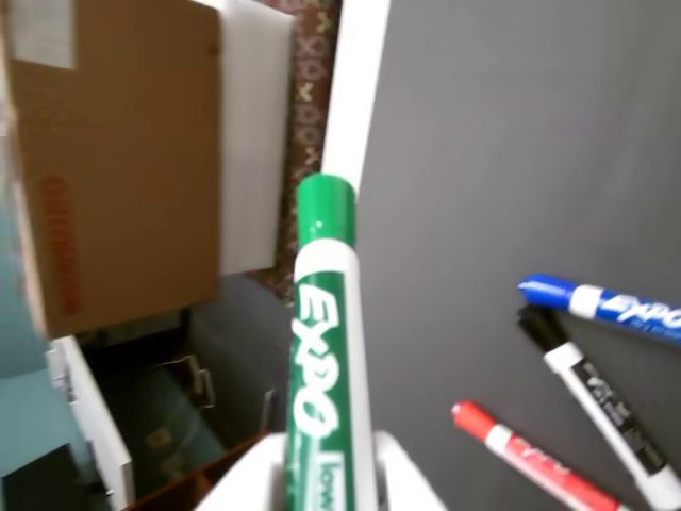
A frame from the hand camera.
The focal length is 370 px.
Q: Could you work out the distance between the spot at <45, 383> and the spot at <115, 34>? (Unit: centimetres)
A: 283.9 centimetres
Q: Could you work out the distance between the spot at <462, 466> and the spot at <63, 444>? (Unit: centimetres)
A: 248.9 centimetres
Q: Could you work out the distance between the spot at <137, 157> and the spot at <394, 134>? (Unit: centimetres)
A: 35.3 centimetres
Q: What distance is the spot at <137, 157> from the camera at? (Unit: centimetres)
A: 47.7 centimetres
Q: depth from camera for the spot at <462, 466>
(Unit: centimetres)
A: 30.3 centimetres
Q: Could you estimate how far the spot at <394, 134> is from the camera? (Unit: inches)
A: 11.7 inches
